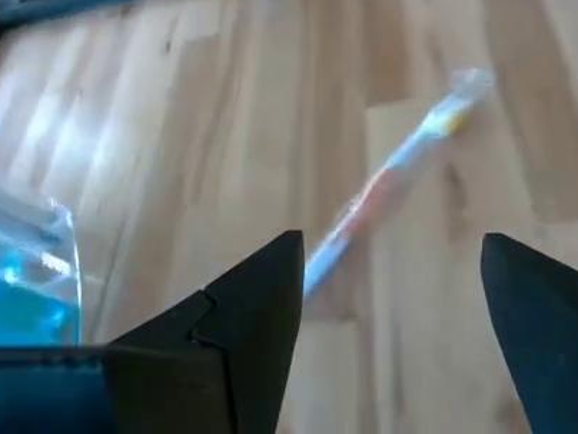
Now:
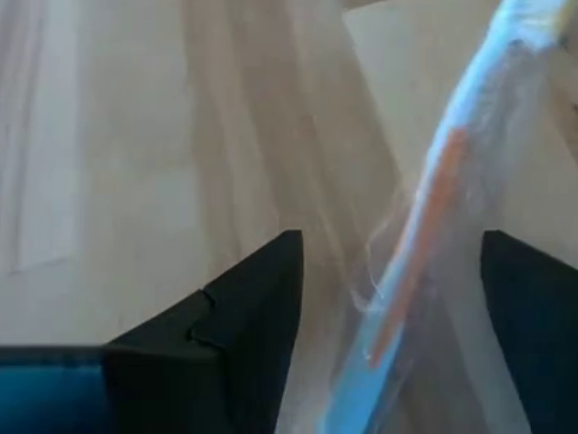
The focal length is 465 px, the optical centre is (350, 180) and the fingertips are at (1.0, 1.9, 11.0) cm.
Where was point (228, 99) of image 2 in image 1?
[308, 144]
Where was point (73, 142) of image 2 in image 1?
[244, 154]
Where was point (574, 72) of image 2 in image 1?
[457, 147]
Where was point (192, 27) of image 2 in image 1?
[300, 109]
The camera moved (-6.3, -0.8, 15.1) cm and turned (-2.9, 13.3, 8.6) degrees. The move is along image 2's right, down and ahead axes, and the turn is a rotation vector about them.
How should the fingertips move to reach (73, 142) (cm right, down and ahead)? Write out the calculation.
In image 1: (244, 154)
Lens distortion: small
Without the rotation = (244, 154) rotated by (2.9, -13.3, -8.6) degrees = (117, 153)
Disparity in x = 117 - 73 = 44 px
Pixels from centre = 117 - 350 = -233 px
Depth = (focal length * move right - pixels from centre * move ahead) / disparity = (465 * (-6.3) - (-233) * 15.1) / 44 = (-2929.5 - (-3518.3)) / 44 = 588.8 / 44 = 13.4 cm
Right of the camera = (x - centre x) * depth / focal length = (73 - 350) * 13.4 / 465 = -8.0 cm
Down from the camera = (y - centre y) * depth / focal length = (142 - 180) * 13.4 / 465 = -1.1 cm
Offset = (right, down, depth) - fingertips = (-8.0, -1.1, 13.4) - (1.0, 1.9, 11.0) = (-9.0, -3.0, 2.4) cm
Between the fingers? no
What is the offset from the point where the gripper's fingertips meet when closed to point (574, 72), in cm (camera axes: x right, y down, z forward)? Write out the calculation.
In image 1: (457, 147)
Lens distortion: small
Without the rotation = (457, 147) rotated by (2.9, -13.3, -8.6) degrees = (340, 117)
Disparity in x = 340 - 574 = -234 px
Pixels from centre = 340 - 350 = -10 px
Depth = (focal length * move right - pixels from centre * move ahead) / disparity = (465 * (-6.3) - (-10) * 15.1) / (-234) = (-2929.5 - (-151)) / (-234) = -2778.5 / (-234) = 11.9 cm
Right of the camera = (x - centre x) * depth / focal length = (574 - 350) * 11.9 / 465 = 5.7 cm
Down from the camera = (y - centre y) * depth / focal length = (72 - 180) * 11.9 / 465 = -2.8 cm
Offset = (right, down, depth) - fingertips = (5.7, -2.8, 11.9) - (1.0, 1.9, 11.0) = (4.7, -4.7, 0.9) cm
Between the fingers? no
